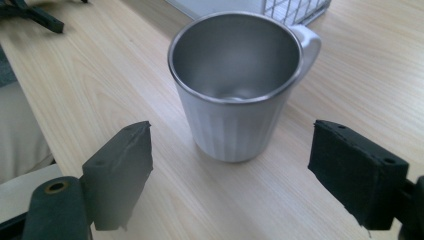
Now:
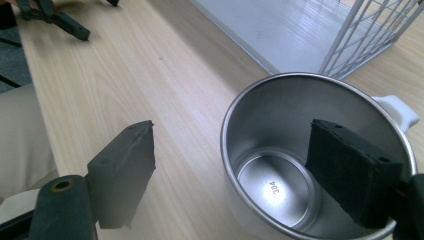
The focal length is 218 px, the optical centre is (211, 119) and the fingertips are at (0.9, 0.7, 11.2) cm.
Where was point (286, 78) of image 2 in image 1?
[219, 18]
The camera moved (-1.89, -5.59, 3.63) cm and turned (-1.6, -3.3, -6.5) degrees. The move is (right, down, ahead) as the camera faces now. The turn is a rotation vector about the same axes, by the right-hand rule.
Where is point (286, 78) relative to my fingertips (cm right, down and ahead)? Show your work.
Same point in image 1: (219, 18)
Lens distortion: small
With the camera's turn undone = (219, 18) rotated by (1.6, 3.3, 6.5) degrees = (244, 12)
Disparity in y = 12 - 78 = -66 px
Pixels from centre = 12 - 119 = -107 px
Depth = (focal length · move down - pixels from centre · move ahead) / disparity = (218 · (-5.59) - (-107) · 3.63) / (-66) = (-1218.62 - (-388.41)) / (-66) = -830.21 / (-66) = 12.6 cm
Right of the camera = (x - centre x) · depth / focal length = (286 - 211) · 12.6 / 218 = 4.3 cm
Down from the camera = (y - centre y) · depth / focal length = (78 - 119) · 12.6 / 218 = -2.4 cm
From the fingertips = (right, down, depth) - fingertips = (4.3, -2.4, 12.6) - (0.9, 0.7, 11.2) = (3.4, -3.1, 1.4) cm
Is that point where the fingertips would close? no
